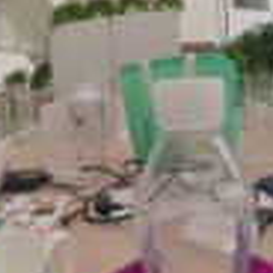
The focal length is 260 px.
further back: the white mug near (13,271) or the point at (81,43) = The point at (81,43).
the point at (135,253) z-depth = 31.9 centimeters.
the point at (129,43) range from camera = 286.3 centimeters.
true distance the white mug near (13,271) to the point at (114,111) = 88.9 centimeters.
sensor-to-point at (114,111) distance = 106.6 centimeters.
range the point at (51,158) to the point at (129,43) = 234.1 centimeters.
